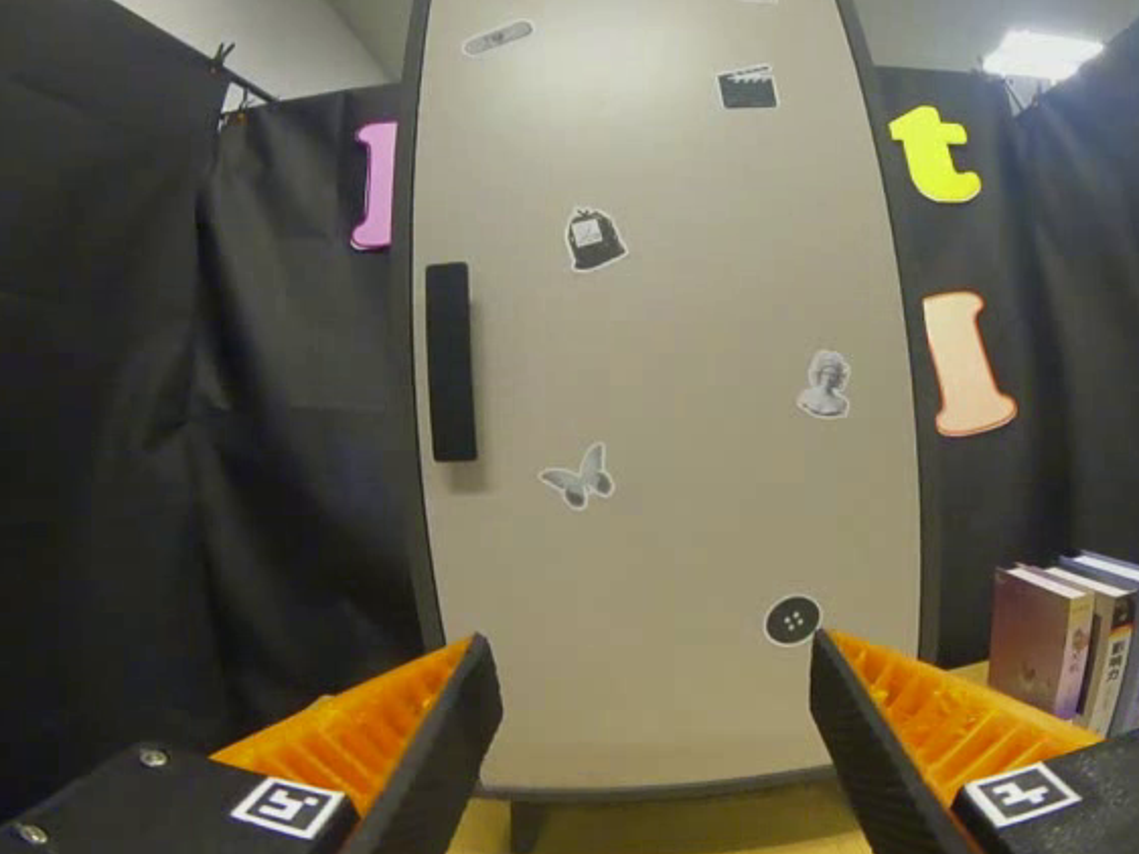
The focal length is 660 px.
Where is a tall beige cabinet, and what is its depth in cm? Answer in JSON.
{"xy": [663, 378], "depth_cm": 43.4}
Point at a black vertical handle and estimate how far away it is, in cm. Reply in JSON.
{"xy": [450, 360], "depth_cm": 40.6}
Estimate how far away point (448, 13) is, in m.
0.457
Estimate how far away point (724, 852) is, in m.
0.399
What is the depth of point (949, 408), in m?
1.157
